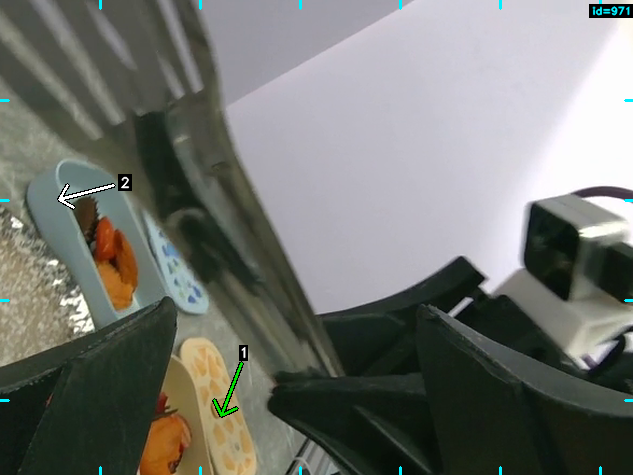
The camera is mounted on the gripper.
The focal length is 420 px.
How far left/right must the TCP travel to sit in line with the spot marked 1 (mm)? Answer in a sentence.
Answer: To line the gripper up with the spot marked 1, it needs to move 106 mm left.
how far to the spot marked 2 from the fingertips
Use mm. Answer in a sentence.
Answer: Distance from the claw tips to the spot marked 2 is estimated at 320 mm.
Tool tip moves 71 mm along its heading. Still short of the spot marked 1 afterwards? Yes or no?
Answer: yes
